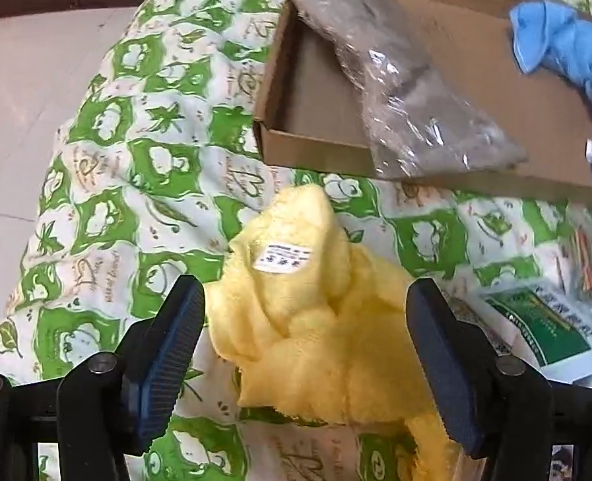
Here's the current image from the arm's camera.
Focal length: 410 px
If I'm looking through this camera, how far away is the blue cloth @ (585, 67), in centimetres? Tell me briefly.
About 23.4 cm from the camera.
Check which of the yellow towel @ (309, 324) and the green-and-white quilt @ (123, 166) is farther from the camera. Tell me briefly.
The green-and-white quilt.
What's the depth of pixel (537, 188) in this frame, in centimetres? Answer in a sentence.
That's 20.5 cm.
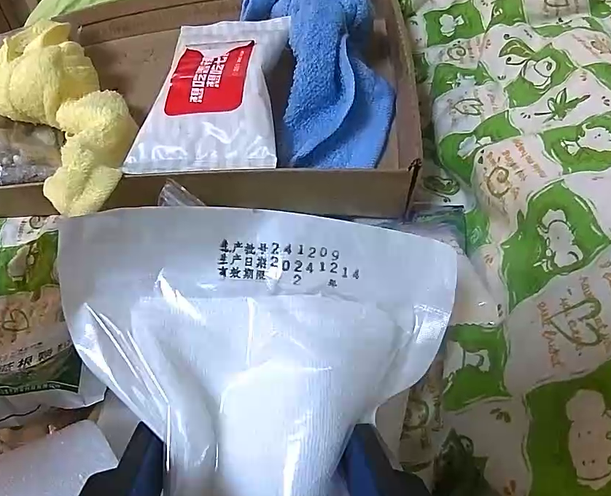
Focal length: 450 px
If I'm looking through this camera, how far away is pixel (162, 438), in centimetres? Tell me briefly.
About 9.9 cm from the camera.
Check which of pixel (25, 220) and the white pouch @ (259, 349) is farther from the camera. Tell me briefly.
Pixel (25, 220).
What's the depth of pixel (367, 86) in this frame, in centimetres? Answer in a sentence.
That's 24.1 cm.
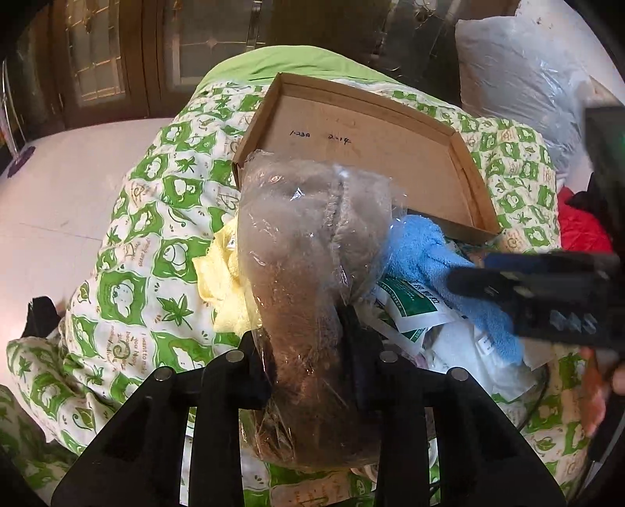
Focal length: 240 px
If I'm looking through this camera, how far away is pixel (122, 313), in centimetres? Tell me briefly.
About 12.1 cm from the camera.
Check which of pixel (127, 353) and the green-and-white patterned quilt @ (129, 250) is farther from the camera. Tell me briefly.
The green-and-white patterned quilt @ (129, 250).
What's the depth of the yellow cloth @ (222, 289) in this frame, in centimetres? Answer in a sentence.
That's 13.5 cm.
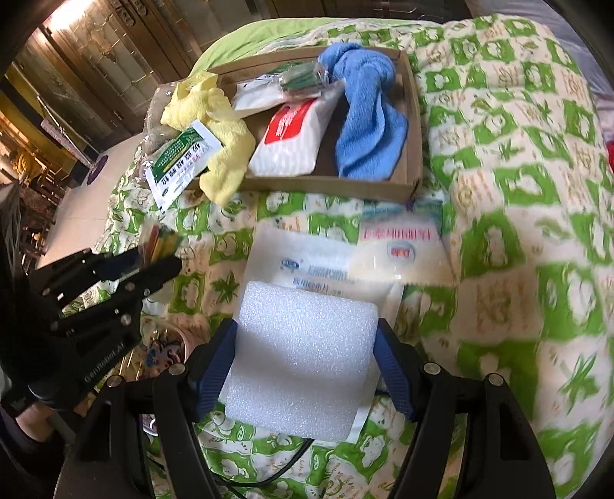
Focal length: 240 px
If I'm looking through this camera, how far away is the pale snack packet @ (402, 253), in centimetres? Tell me briefly.
About 14.2 cm from the camera.
Check which of the white foam block @ (303, 358) and the white gauze packet @ (307, 265) is farther from the camera. Tell me briefly.
The white gauze packet.
What's the depth of pixel (310, 101) in this frame, in centimetres? Answer in a sentence.
That's 17.6 cm.
